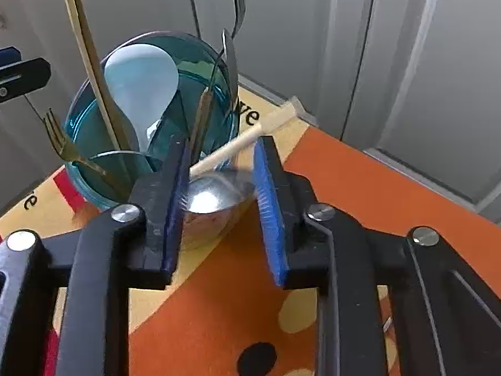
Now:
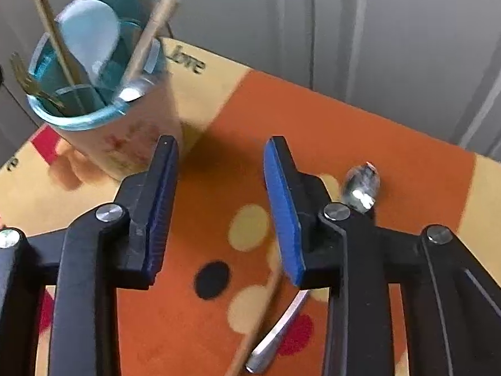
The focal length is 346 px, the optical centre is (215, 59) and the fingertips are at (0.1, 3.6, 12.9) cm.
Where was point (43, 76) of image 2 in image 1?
[81, 131]
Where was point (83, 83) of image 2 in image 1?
[130, 148]
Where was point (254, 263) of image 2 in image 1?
[302, 346]
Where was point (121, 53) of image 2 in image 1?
[176, 109]
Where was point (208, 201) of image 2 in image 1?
[258, 280]
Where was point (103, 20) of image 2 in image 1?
[159, 70]
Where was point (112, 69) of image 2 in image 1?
[165, 130]
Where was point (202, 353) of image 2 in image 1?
out of view
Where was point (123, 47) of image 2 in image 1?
[179, 102]
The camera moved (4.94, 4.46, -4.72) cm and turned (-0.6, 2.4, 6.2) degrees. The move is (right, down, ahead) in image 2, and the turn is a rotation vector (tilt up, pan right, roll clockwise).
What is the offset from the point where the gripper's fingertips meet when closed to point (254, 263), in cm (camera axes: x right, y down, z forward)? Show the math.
Match in image 1: (302, 346)
Lens distortion: too large to triangulate
Depth ≈ 23.9 cm
Right of the camera ≈ 3.1 cm
Down from the camera ≈ 16.1 cm
Offset = (right, down, depth) - fingertips = (3.1, 16.1, 23.9) - (0.1, 3.6, 12.9) = (3.0, 12.5, 11.0) cm
Between the fingers? no
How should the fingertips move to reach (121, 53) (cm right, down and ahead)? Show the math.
Match in image 1: (176, 109)
Lens distortion: small
With the camera's turn undone = (176, 109) rotated by (0.6, -2.4, -6.2) degrees = (167, 110)
Parallax in y = 110 - 53 = 57 px
Pixels from centre = 110 - 59 = 51 px
Depth = (focal length * move down - pixels from centre * move ahead) / parallax = (346 * 4.46 - 51 * (-4.72)) / 57 = (1543.16 - (-240.72)) / 57 = 1783.88 / 57 = 31.3 cm
Right of the camera ≈ -8.8 cm
Down from the camera ≈ -0.6 cm
Offset = (right, down, depth) - fingertips = (-8.8, -0.6, 31.3) - (0.1, 3.6, 12.9) = (-8.9, -4.2, 18.4) cm
Between the fingers? no
